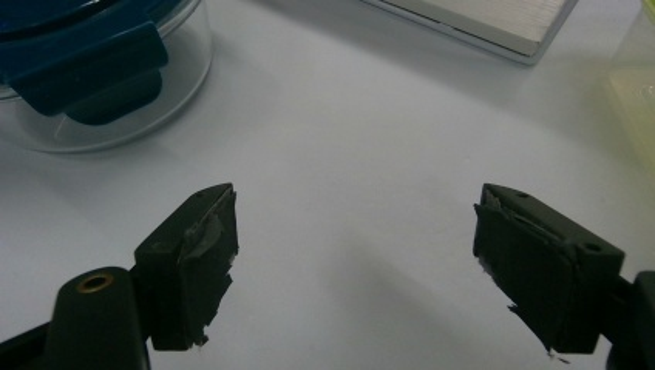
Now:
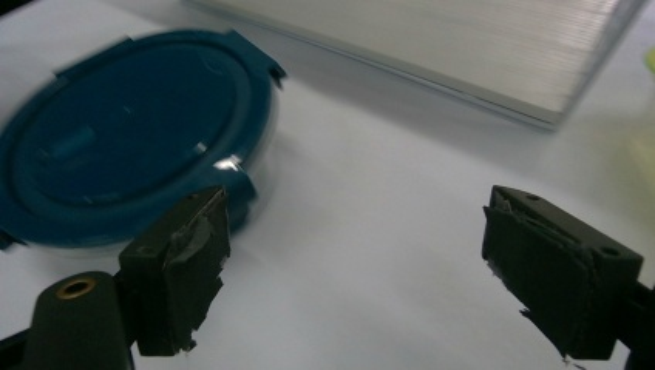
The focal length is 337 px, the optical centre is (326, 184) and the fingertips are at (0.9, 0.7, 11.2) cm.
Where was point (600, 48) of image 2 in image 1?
out of view
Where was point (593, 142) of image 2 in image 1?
[569, 78]
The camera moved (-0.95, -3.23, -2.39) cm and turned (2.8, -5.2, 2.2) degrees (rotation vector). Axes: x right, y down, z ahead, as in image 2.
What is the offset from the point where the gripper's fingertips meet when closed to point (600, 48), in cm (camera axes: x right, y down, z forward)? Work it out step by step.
Same point in image 1: out of view, so can't triangulate
Estimated depth ≈ 24.0 cm
Right of the camera ≈ 19.7 cm
Down from the camera ≈ -9.8 cm
From the fingertips = (right, down, depth) - fingertips = (19.7, -9.8, 24.0) - (0.9, 0.7, 11.2) = (18.8, -10.5, 12.8) cm
Between the fingers? no
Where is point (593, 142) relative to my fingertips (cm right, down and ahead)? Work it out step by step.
Same point in image 1: (569, 78)
Lens distortion: small
Without the rotation = (569, 78) rotated by (-2.8, 5.2, -2.2) degrees = (610, 79)
Parallax in y = 79 - 142 = -63 px
Pixels from centre = 79 - 184 = -105 px
Depth = (focal length * move down - pixels from centre * move ahead) / parallax = (337 * (-3.23) - (-105) * (-2.39)) / (-63) = (-1088.51 - 250.95) / (-63) = -1339.46 / (-63) = 21.3 cm
Right of the camera ≈ 17.1 cm
Down from the camera ≈ -2.7 cm
From the fingertips = (right, down, depth) - fingertips = (17.1, -2.7, 21.3) - (0.9, 0.7, 11.2) = (16.2, -3.4, 10.1) cm
Between the fingers? no
